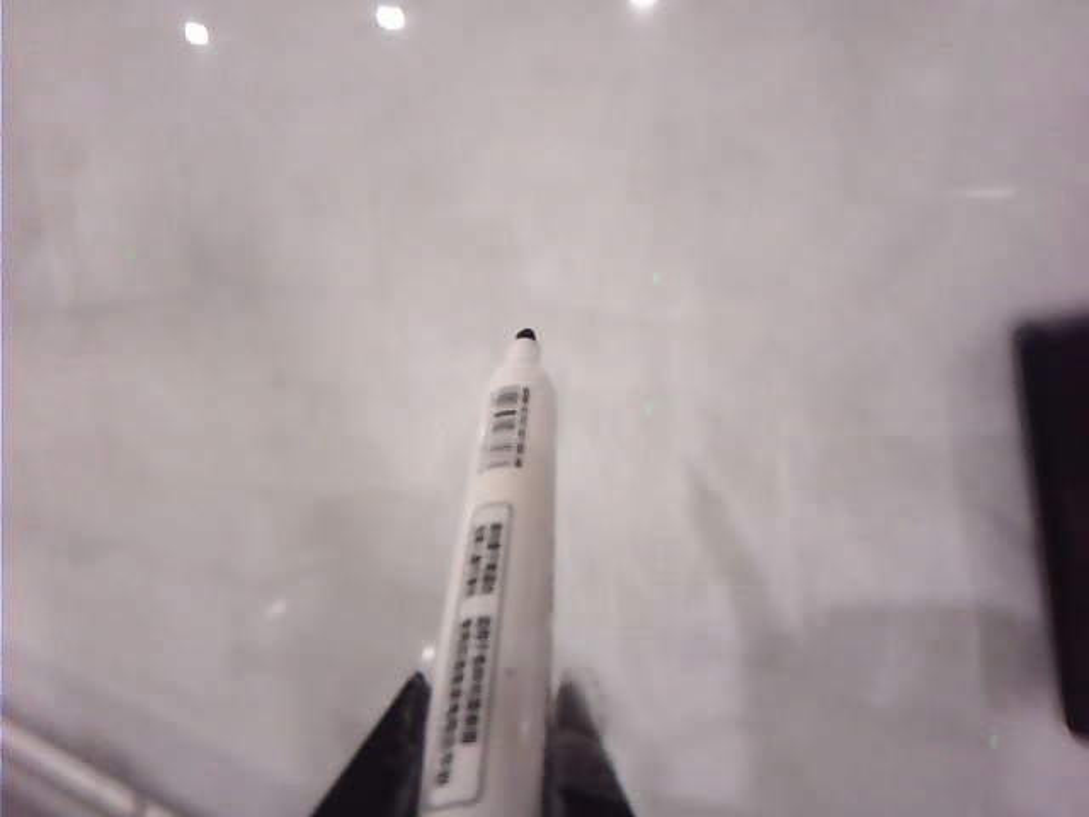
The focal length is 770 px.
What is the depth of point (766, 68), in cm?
24.9
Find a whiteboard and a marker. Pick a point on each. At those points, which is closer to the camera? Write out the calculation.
Whiteboard: pixel (766, 257), depth ≈ 26.1 cm
Marker: pixel (507, 545), depth ≈ 11.4 cm
Comparison: 11.4 < 26.1
Answer: marker
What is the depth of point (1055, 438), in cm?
21.0
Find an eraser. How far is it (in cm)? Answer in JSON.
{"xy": [1057, 509], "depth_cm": 21.6}
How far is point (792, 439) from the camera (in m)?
0.270
